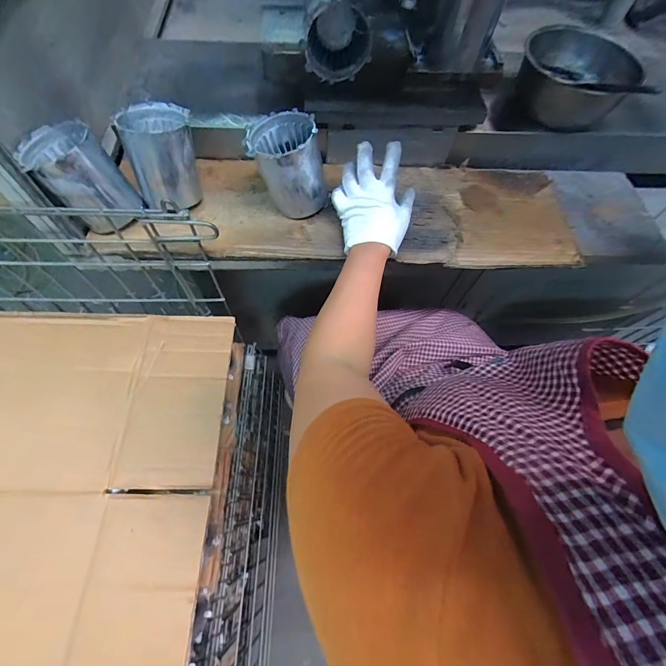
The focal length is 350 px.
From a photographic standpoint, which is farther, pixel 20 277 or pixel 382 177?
pixel 20 277

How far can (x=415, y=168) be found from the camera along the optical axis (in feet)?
1.966

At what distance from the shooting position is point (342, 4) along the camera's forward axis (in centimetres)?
46.0

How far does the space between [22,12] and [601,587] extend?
2.535 ft

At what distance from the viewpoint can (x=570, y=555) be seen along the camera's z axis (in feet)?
0.393

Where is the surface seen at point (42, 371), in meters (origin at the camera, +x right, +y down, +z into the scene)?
(-0.474, 0.063, 0.569)

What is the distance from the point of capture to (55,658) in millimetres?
439

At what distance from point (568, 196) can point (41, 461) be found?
0.937 m

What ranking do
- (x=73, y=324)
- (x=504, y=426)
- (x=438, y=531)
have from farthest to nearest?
(x=73, y=324) > (x=504, y=426) > (x=438, y=531)

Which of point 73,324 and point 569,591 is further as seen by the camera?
point 73,324

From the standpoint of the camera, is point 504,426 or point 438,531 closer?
point 438,531

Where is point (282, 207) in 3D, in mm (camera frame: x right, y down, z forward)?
(-77, -191, 533)

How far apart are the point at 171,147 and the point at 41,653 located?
0.673 m

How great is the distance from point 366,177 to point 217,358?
371 mm

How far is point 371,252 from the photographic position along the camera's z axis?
477 millimetres

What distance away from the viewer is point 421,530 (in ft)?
0.460

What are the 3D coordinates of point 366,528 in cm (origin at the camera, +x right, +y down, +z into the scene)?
(1.4, 8.3, 14.9)

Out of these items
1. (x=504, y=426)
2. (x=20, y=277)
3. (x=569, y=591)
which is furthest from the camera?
(x=20, y=277)

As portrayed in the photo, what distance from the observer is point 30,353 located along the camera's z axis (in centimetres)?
57.5

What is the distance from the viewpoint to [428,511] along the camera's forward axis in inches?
5.75

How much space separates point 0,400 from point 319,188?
59.6 cm

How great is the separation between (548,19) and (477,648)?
1383 mm

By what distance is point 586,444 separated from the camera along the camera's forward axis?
193 mm
